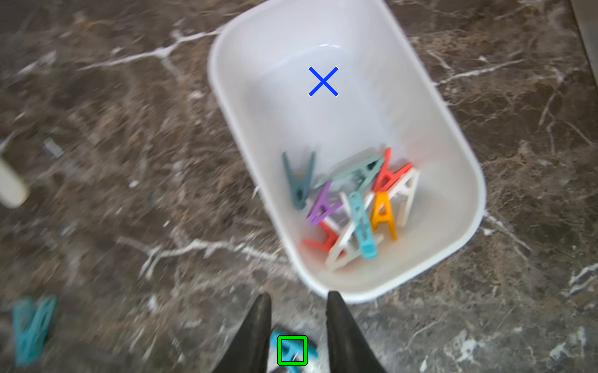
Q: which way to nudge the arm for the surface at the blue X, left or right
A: Looks like right.
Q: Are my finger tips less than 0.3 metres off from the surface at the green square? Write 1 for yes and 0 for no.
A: 1
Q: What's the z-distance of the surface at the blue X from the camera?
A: It's 0.243 metres away.
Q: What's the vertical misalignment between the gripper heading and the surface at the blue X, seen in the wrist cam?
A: That's 0.080 metres up, gripper frame.
